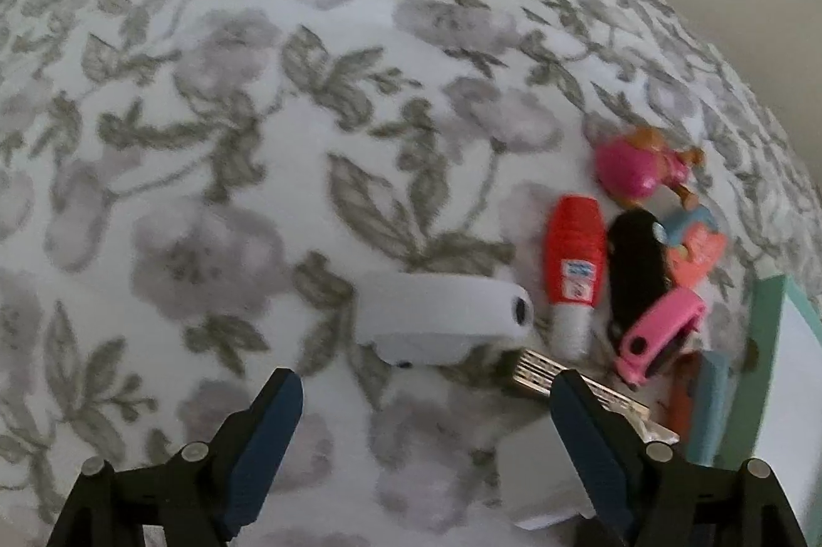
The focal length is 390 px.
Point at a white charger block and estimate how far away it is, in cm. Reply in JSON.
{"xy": [419, 318], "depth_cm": 11.5}
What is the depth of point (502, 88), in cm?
19.4
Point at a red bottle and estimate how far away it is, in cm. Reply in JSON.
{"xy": [576, 231], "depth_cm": 16.4}
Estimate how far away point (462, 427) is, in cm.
15.2
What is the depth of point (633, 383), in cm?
15.6
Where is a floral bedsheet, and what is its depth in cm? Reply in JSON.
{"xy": [276, 78], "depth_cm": 16.6}
